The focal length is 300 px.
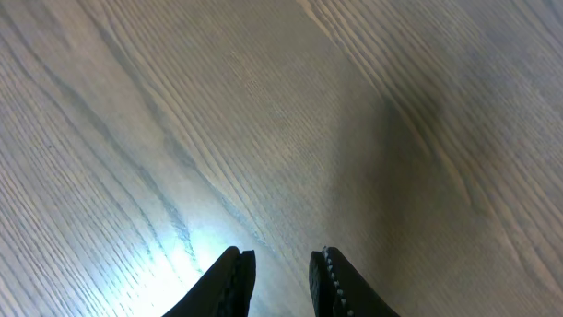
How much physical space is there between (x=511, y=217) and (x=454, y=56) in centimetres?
17.6

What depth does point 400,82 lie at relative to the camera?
1.028ft

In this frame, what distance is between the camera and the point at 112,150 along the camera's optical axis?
0.963ft

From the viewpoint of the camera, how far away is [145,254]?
10.99 inches

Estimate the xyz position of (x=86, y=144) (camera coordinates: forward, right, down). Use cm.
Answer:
(29.4, -19.2, -1.4)

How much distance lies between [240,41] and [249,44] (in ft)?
0.035

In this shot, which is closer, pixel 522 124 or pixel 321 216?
pixel 321 216

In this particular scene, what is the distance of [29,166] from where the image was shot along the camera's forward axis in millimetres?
289

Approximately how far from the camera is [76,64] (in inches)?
12.08

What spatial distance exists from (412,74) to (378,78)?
3.8 cm

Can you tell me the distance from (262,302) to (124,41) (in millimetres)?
297

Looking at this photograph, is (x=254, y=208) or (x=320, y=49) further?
(x=320, y=49)

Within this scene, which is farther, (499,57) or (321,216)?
(499,57)

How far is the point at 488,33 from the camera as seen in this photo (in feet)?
1.070

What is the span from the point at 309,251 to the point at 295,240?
1.6 cm

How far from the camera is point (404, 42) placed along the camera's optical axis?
1.054 feet

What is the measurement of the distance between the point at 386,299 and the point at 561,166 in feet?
0.750

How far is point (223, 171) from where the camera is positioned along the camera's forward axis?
0.962ft

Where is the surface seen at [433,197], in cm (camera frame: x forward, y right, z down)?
(29.5, 15.1, 3.9)

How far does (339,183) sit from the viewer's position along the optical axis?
0.294 metres

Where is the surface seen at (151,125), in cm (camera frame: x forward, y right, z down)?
(29.9, -12.9, -3.3)
